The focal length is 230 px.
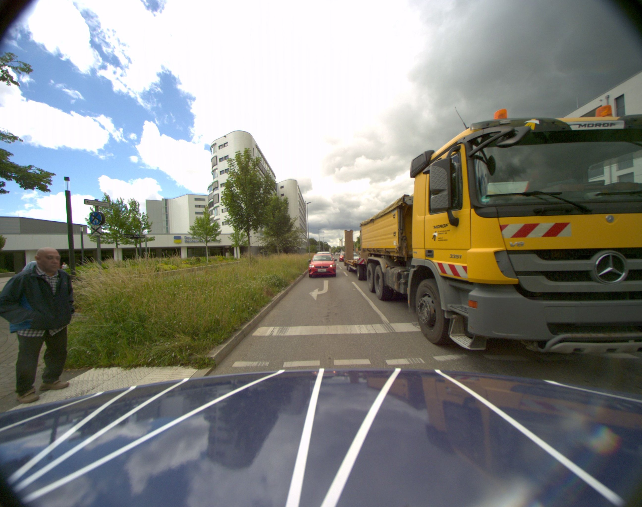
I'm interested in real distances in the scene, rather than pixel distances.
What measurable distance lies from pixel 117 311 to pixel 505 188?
25.8ft

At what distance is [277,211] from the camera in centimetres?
2078

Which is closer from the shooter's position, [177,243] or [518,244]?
[518,244]

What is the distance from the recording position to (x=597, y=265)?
2.45 meters

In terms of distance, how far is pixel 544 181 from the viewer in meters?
3.94

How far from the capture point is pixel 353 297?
804 cm

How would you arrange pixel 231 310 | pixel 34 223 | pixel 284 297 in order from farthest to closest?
pixel 34 223, pixel 284 297, pixel 231 310

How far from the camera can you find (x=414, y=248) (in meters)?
3.90

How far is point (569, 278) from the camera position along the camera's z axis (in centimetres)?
243

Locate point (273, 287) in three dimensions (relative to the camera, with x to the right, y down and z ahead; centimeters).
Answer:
(-180, 116, 839)

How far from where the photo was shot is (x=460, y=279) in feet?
8.65

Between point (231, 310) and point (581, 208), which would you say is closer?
point (581, 208)

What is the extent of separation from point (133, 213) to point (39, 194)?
16095 millimetres

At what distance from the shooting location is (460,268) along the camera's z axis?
264 cm

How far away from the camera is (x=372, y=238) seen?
7.23m

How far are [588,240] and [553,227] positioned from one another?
409 mm

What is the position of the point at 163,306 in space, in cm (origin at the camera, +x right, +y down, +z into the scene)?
(-328, 105, 466)

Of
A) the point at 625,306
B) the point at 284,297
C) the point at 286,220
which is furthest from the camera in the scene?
the point at 286,220

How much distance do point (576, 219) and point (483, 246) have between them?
102cm

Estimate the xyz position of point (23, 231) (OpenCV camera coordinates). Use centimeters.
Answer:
(-5196, -431, 3916)

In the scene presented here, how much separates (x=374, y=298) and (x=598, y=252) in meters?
5.75

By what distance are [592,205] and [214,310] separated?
5.63m

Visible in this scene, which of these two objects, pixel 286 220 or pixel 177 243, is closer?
pixel 286 220
